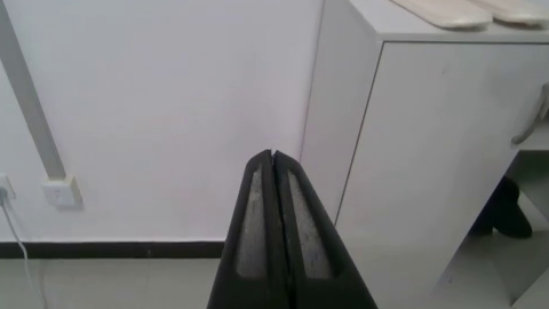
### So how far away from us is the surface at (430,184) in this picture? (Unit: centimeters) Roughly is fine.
The surface at (430,184) sits about 58 cm away.

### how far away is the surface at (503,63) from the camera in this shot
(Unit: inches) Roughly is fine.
I'd say 19 in.

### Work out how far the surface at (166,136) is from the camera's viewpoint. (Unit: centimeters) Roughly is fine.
About 75 cm.

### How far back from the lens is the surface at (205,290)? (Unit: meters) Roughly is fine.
Somewhere near 0.87 m.

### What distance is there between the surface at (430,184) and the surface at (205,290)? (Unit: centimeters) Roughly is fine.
That's roughly 57 cm.

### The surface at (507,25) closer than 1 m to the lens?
Yes.

